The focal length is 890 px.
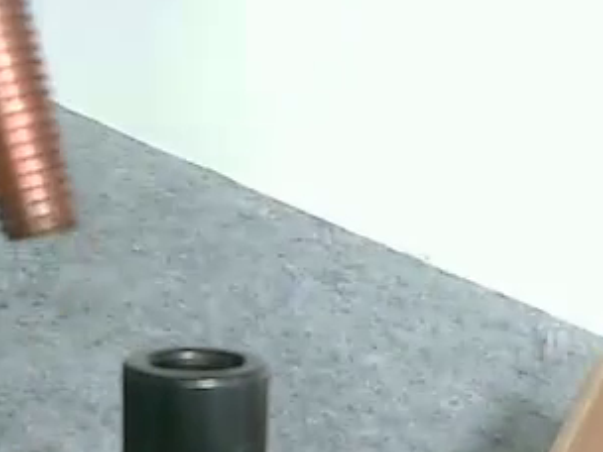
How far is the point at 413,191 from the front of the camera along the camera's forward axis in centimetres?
51.5

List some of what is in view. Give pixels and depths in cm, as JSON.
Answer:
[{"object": "single black sleeve", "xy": [197, 437], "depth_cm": 10.7}]

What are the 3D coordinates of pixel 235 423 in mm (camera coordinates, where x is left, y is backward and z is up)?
(8, -109, -24)

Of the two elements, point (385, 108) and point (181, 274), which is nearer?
point (181, 274)

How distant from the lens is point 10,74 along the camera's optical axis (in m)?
0.104

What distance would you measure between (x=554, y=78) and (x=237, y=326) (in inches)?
7.81

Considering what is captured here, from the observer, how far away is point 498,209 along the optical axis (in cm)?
49.4

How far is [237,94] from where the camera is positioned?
21.86 inches

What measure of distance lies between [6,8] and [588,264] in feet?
1.378

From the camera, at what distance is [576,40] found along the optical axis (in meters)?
0.449

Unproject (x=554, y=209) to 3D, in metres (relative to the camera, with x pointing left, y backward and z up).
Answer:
(-0.131, -0.479, 0.008)

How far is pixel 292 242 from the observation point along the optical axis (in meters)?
0.509

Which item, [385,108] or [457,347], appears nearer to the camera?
[457,347]

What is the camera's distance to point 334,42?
512 mm

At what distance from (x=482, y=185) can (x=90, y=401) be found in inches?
9.94

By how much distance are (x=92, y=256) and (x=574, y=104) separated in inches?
9.87

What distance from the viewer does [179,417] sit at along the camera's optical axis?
107mm

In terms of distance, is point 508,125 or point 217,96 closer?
point 508,125
